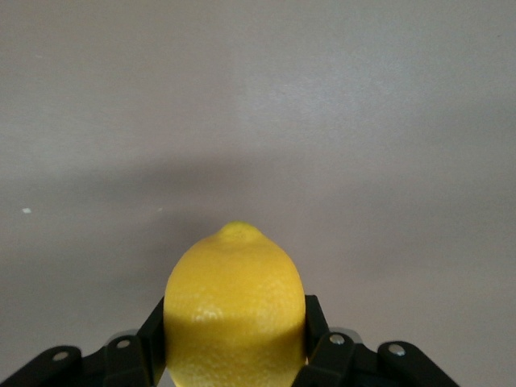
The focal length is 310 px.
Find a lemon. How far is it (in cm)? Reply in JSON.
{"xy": [234, 308], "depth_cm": 11.5}
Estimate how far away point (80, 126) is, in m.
0.263
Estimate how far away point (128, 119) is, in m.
0.262
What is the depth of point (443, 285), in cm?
29.6
